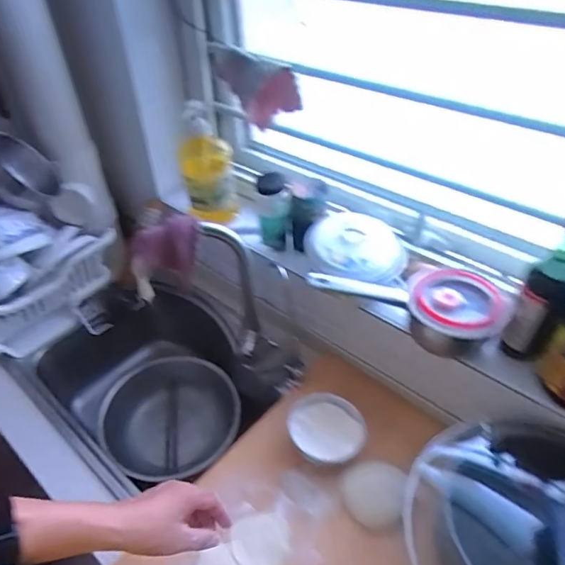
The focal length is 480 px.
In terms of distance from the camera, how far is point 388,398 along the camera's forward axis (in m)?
0.917

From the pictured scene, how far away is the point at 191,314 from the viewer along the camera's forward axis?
1203mm

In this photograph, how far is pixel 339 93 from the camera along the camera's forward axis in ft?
3.149

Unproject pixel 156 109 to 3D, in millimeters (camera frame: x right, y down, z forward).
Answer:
(-288, -392, 1068)

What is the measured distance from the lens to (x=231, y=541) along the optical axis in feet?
2.317

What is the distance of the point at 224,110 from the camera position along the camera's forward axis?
41.29 inches

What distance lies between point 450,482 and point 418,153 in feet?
2.332

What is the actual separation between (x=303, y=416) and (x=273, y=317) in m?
0.232

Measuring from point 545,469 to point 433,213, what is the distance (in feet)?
1.460

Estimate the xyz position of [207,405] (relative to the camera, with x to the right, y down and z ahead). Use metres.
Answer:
(-0.178, 0.290, 1.097)

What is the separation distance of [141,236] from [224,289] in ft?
1.082

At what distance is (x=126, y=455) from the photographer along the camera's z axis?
3.518 feet

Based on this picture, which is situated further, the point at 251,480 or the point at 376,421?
the point at 376,421

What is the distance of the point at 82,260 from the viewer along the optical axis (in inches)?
39.99

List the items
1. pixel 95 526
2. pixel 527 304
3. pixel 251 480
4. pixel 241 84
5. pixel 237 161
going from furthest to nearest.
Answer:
pixel 237 161
pixel 241 84
pixel 251 480
pixel 527 304
pixel 95 526

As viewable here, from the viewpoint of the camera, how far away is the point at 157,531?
0.505 metres

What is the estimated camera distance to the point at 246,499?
748 mm

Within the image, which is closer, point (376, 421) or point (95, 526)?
point (95, 526)

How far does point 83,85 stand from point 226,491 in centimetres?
93.1

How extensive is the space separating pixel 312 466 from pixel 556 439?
34.7 centimetres

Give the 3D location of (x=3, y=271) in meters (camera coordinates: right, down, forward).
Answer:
(-0.566, -0.022, 0.912)

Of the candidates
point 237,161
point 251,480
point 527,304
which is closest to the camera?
point 527,304

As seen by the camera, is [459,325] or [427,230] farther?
[427,230]
